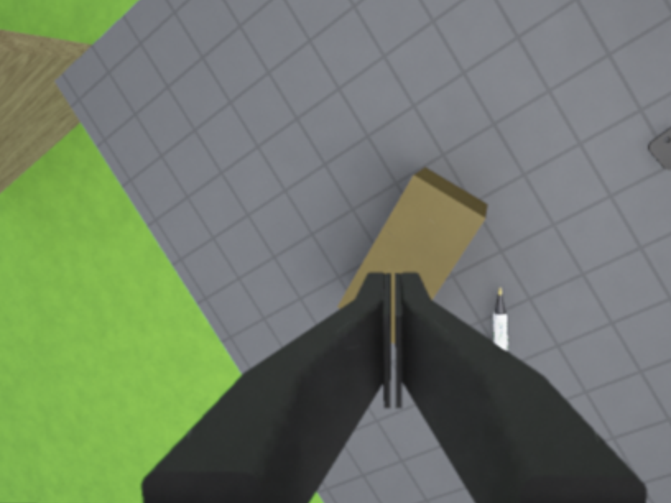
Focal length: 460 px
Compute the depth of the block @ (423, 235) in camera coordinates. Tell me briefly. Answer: Estimated at 0.28m.
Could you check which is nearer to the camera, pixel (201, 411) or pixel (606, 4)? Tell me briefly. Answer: Pixel (606, 4) is in front.
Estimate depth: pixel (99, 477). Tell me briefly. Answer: The camera is 2.07m from pixel (99, 477).
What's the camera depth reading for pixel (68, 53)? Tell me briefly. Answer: 1.24m or so.
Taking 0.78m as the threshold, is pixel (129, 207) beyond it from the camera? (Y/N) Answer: Y
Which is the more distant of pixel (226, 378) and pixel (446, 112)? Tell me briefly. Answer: Pixel (226, 378) is the more distant one.
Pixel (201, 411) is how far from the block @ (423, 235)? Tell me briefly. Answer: It's about 1.69m.
